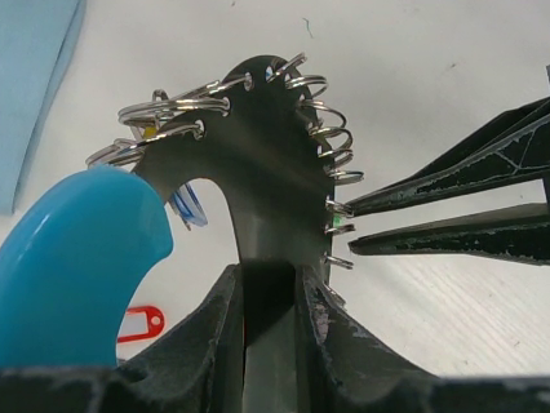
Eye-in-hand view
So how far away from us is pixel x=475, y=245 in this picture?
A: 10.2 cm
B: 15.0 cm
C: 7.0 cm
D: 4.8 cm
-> B
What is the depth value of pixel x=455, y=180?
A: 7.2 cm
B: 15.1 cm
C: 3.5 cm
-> B
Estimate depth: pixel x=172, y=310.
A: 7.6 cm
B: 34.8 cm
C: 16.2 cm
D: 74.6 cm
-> B
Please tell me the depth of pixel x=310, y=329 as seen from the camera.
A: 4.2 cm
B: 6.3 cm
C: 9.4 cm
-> C
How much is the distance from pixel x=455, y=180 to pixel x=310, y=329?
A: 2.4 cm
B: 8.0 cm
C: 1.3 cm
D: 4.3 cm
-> B
